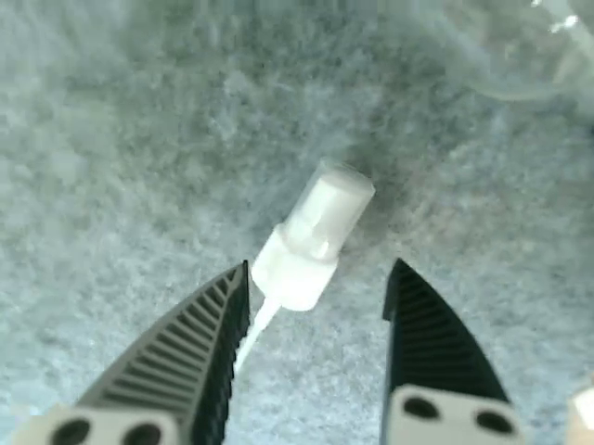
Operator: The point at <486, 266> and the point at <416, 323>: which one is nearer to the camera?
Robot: The point at <416, 323>.
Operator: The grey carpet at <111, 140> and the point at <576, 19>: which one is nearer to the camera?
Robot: The point at <576, 19>.
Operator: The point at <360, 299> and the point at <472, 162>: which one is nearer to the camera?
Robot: The point at <472, 162>.
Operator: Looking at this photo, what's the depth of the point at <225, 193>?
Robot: 5.7 inches.
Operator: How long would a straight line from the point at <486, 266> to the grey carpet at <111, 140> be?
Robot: 5.4 inches.
